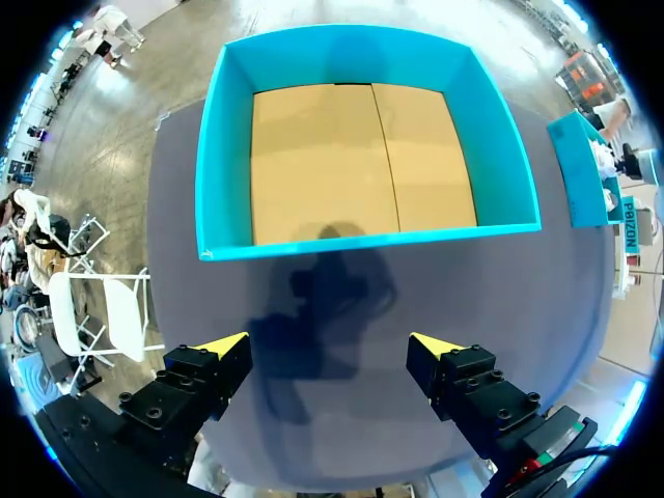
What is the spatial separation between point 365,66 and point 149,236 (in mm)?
481

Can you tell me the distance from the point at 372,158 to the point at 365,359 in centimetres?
31.0

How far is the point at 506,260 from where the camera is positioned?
31.1 centimetres

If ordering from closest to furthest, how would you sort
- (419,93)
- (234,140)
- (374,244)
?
(374,244), (234,140), (419,93)

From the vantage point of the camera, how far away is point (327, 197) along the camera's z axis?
0.307m

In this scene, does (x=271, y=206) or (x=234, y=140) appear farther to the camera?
(x=271, y=206)

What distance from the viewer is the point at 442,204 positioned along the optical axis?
308 mm

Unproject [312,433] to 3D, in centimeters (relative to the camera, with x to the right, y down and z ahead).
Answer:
(-3.3, 34.2, 31.5)

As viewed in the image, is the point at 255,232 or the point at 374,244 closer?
the point at 374,244

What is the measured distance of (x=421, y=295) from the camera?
1.020 ft

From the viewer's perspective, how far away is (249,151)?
0.299m

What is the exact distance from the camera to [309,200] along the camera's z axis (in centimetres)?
30.7

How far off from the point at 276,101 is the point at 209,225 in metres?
0.265

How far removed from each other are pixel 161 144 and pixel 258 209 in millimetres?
283

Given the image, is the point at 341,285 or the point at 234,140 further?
the point at 341,285

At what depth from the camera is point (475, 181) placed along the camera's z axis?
0.954 ft

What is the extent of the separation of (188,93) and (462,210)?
189.7 cm

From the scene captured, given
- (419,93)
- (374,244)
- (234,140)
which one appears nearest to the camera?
(374,244)

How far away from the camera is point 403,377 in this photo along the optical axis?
1.026ft

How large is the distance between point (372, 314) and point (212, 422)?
0.418 m

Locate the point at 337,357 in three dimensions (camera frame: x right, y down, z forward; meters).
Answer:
(0.012, 0.159, 0.312)

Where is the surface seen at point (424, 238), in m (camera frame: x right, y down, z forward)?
(0.078, -0.013, 0.169)

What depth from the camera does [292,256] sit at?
31.0 cm
